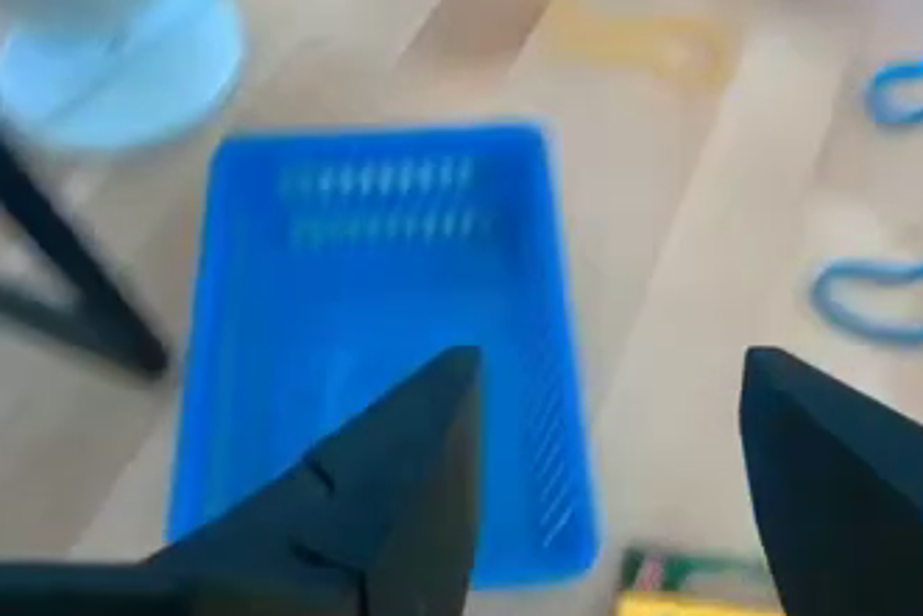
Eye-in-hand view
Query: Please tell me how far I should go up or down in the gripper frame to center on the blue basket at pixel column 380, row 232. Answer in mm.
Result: 62 down
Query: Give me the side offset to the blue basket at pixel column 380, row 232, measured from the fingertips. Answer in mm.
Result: 66 left
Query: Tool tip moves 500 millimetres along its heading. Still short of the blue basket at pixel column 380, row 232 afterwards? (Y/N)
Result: N
